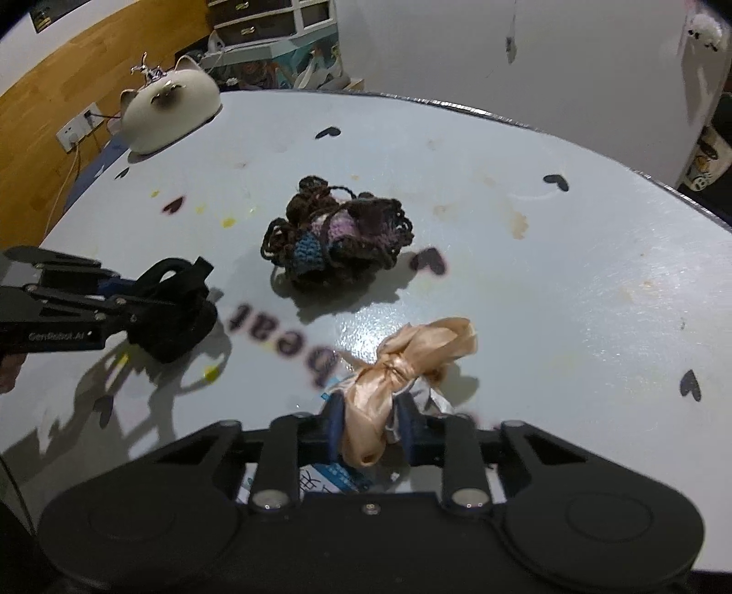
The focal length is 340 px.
- Say the depth of the worktop near (572, 274). Give it in metres. Tell me briefly.
- 0.227m or so.
- Range to the peach bow near (403, 366)? Give it in metres. Answer in a sentence.
- It's about 0.154m away.
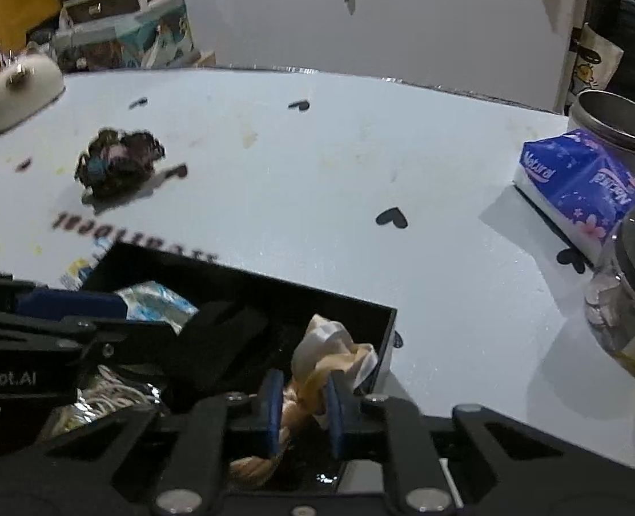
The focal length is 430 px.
- Say the depth of the table near (298, 175). Give it in metres. Tell me briefly.
- 0.406m or so.
- Range to pixel (466, 423)? Give it in metres. Answer in a sentence.
- It's about 0.080m away.
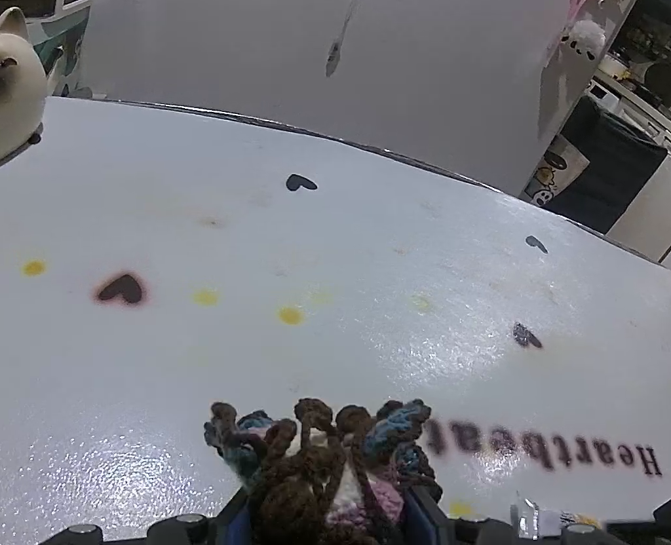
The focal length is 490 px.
- Say the depth of the white table near (137, 364). Give it in metres. Tell me briefly.
- 0.232m or so.
- Range to pixel (76, 171)? Give it in metres. Answer in a sentence.
- It's about 0.347m away.
